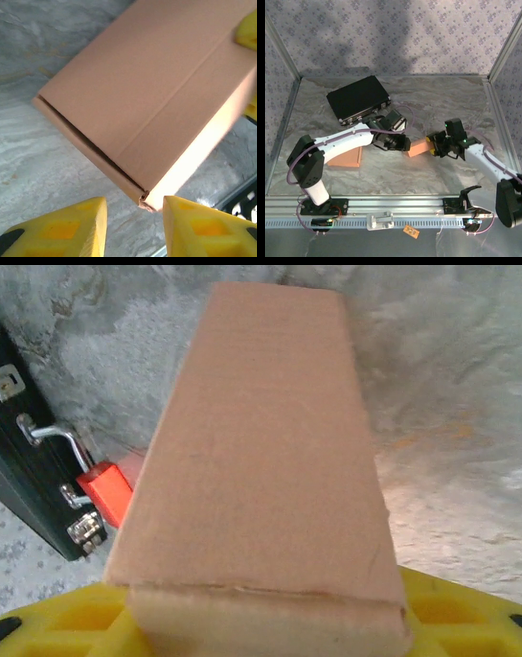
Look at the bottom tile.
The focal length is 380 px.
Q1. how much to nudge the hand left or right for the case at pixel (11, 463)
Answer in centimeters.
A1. Estimate: 23.7 centimeters to the left.

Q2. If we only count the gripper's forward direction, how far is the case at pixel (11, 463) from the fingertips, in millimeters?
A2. Still 238 millimeters.

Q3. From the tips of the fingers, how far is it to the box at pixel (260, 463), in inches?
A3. I estimate 1.4 inches.

